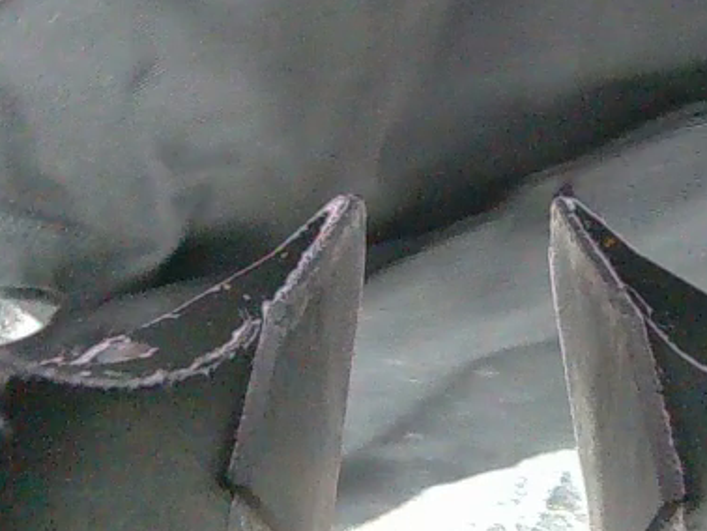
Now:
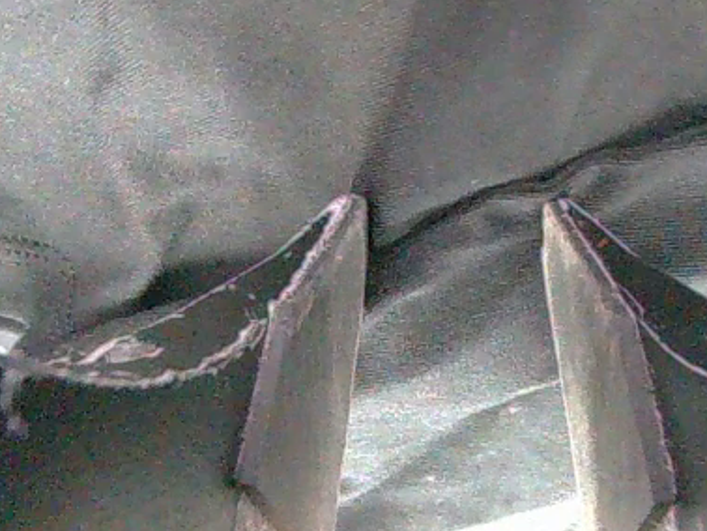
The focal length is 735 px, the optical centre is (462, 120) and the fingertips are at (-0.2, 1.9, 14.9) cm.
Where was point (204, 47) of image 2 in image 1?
[229, 50]
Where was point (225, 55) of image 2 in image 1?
[247, 56]
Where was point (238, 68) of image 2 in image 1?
[258, 67]
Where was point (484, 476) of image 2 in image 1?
[468, 434]
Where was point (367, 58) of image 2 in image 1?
[377, 61]
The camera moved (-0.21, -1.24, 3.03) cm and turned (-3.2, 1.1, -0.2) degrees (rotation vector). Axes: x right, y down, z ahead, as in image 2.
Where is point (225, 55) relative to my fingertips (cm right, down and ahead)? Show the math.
In image 1: (247, 56)
Lens distortion: small
With the camera's turn undone = (247, 56) rotated by (3.2, -1.1, 0.2) degrees = (230, 13)
Shift in y = 13 − 55 = -42 px
Pixels from centre = 13 − 120 = -107 px
Depth = (focal length × move down − pixels from centre × move ahead) / shift = (735 × (-1.24) − (-107) × 3.03) / (-42) = (-911.4 − (-324.21)) / (-42) = -587.19 / (-42) = 14.0 cm
Right of the camera = (x − centre x) × depth / focal length = (225 − 462) × 14.0 / 735 = -4.5 cm
Down from the camera = (y − centre y) × depth / focal length = (55 − 120) × 14.0 / 735 = -1.2 cm
From the fingertips = (right, down, depth) − fingertips = (-4.5, -1.2, 14.0) − (-0.2, 1.9, 14.9) = (-4.3, -3.1, -0.9) cm
Would closing now pinch that exact spot? no
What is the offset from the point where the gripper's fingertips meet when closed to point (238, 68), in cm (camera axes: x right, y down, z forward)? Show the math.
In image 1: (258, 67)
Lens distortion: small
With the camera's turn undone = (258, 67) rotated by (3.2, -1.1, 0.2) degrees = (242, 24)
Shift in y = 24 − 68 = -44 px
Pixels from centre = 24 − 120 = -96 px
Depth = (focal length × move down − pixels from centre × move ahead) / shift = (735 × (-1.24) − (-96) × 3.03) / (-44) = (-911.4 − (-290.88)) / (-44) = -620.52 / (-44) = 14.1 cm
Right of the camera = (x − centre x) × depth / focal length = (238 − 462) × 14.1 / 735 = -4.3 cm
Down from the camera = (y − centre y) × depth / focal length = (68 − 120) × 14.1 / 735 = -1.0 cm
From the fingertips = (right, down, depth) − fingertips = (-4.3, -1.0, 14.1) − (-0.2, 1.9, 14.9) = (-4.1, -2.9, -0.8) cm
Would closing now pinch that exact spot? no
